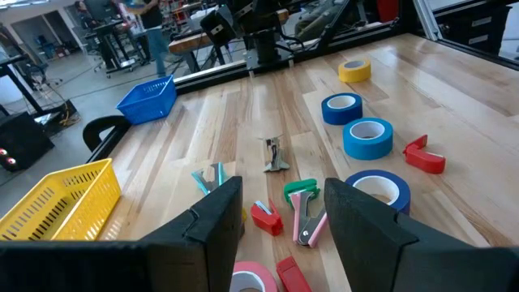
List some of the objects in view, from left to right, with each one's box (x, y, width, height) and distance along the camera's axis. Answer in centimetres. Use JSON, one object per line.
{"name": "yellow plastic basket", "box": [0, 159, 121, 81], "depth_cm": 40.3}
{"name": "blue plastic basket", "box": [116, 75, 61, 50], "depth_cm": 56.5}
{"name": "red stapler", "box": [251, 200, 32, 36], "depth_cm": 26.7}
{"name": "silver metal clip", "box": [264, 136, 26, 36], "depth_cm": 36.0}
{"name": "pink hole punch", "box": [290, 191, 37, 56], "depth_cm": 25.3}
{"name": "blue tape roll", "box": [321, 92, 41, 33], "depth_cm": 39.3}
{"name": "yellow tape roll", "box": [338, 59, 33, 24], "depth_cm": 50.4}
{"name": "blue tape roll", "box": [343, 118, 49, 42], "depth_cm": 34.8}
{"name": "blue tape roll", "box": [345, 170, 65, 45], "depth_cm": 25.8}
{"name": "red stapler", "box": [403, 135, 43, 39], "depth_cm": 27.7}

